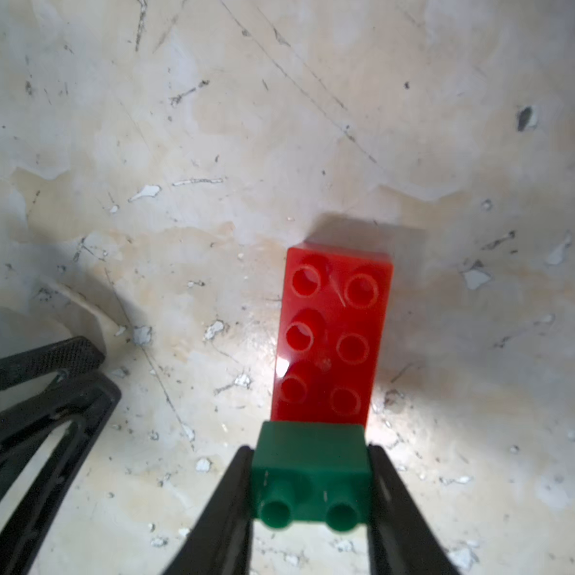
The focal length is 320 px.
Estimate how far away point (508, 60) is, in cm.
9.3
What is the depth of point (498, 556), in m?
0.119
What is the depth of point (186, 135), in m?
0.116
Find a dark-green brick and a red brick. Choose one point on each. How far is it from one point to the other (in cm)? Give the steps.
Dark-green brick: at (310, 467), depth: about 7.9 cm
Red brick: at (329, 337), depth: about 9.4 cm
Gap in the image plane: about 2.8 cm
Depth gap = 9.4 - 7.9 = 1.5 cm
Straight-line distance = sqrt(gap in the image plane^2 + depth gap^2) = sqrt(2.8^2 + 1.5^2) = 3.2 cm
